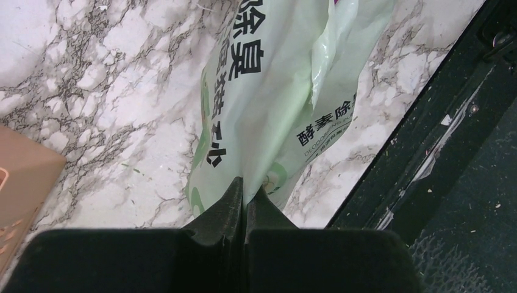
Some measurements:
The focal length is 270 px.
How far must the fingertips go to be at the bag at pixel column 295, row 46? Reply in plain English.
Answer:
Close to 0.077 meters.
